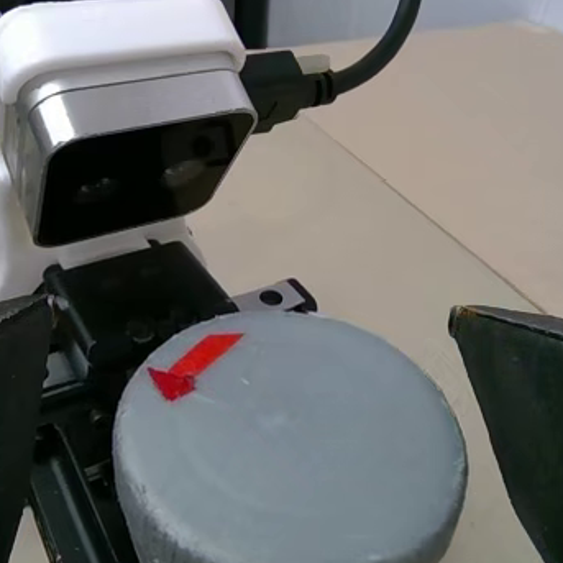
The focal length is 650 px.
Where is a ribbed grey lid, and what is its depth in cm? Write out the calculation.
Pixel: (299, 485)
Edge pixels: (115, 468), (465, 462)
Apparent span = sqrt((465 - 115)**2 + (468 - 462)**2) = 350 px
True span ~ 4.2 cm
Distance = focal length * true span / apparent span = 650 * 4.2 / 350 = 7.8 cm
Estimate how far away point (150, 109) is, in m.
0.110
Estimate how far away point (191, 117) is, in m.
0.111
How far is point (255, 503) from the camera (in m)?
0.077
